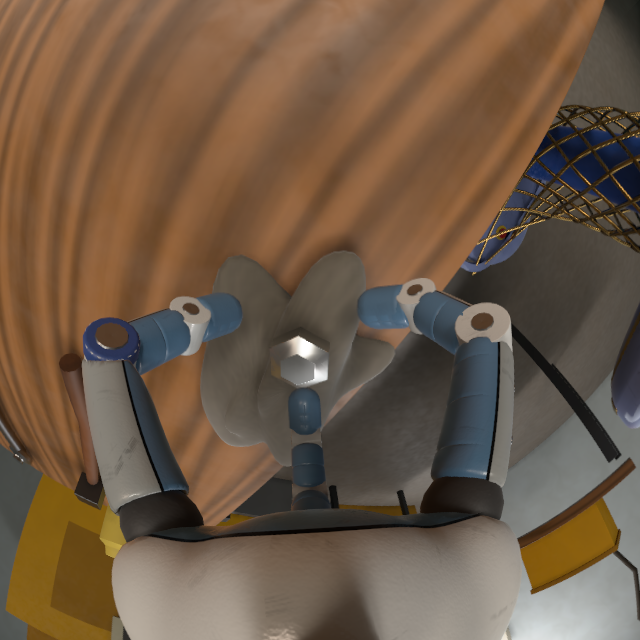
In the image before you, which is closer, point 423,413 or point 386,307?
point 386,307

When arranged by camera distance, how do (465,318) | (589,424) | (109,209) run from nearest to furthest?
(465,318)
(109,209)
(589,424)

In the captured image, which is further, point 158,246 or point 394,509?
point 394,509

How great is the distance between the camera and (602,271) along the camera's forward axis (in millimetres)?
1104

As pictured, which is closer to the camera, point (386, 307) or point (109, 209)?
point (386, 307)

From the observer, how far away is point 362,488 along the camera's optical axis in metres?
2.161

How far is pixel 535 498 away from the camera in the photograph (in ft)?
6.936

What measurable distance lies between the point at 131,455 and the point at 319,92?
164 millimetres

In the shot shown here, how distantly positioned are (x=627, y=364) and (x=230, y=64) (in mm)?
488

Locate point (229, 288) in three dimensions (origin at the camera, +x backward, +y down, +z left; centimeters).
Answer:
(-16.0, -1.9, 5.5)

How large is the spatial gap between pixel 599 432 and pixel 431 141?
4.099ft

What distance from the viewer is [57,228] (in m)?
0.123

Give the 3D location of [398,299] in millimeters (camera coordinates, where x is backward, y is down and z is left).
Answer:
(-102, -8, -30)

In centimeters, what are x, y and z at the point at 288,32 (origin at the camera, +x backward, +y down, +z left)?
(-8.5, -15.0, 1.6)

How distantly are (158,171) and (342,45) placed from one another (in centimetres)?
12.3

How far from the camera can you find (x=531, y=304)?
3.883ft

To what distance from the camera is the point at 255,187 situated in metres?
0.134

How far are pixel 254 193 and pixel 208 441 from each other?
0.811 feet

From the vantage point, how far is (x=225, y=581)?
0.74 inches

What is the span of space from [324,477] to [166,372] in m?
0.153

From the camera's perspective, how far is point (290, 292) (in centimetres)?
17.1

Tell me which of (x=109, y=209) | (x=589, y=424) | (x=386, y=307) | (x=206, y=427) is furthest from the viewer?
(x=589, y=424)

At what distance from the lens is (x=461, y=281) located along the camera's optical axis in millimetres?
1074
